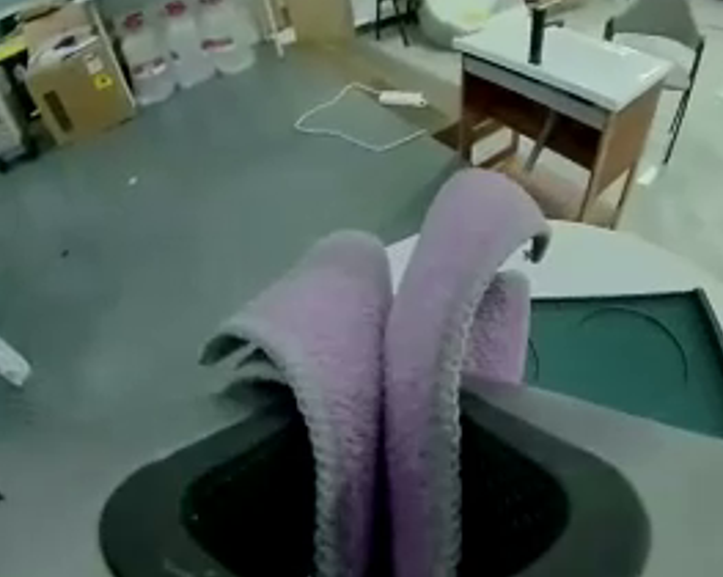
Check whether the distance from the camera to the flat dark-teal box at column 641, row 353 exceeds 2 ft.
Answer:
no
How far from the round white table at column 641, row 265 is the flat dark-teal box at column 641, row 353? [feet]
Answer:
About 0.5 ft, straight-line.
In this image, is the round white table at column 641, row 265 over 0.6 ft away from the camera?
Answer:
yes
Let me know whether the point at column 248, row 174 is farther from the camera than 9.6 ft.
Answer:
no
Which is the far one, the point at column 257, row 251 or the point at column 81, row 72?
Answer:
The farther one is the point at column 81, row 72.
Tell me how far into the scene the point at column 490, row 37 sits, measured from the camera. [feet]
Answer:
3.8 ft from the camera.
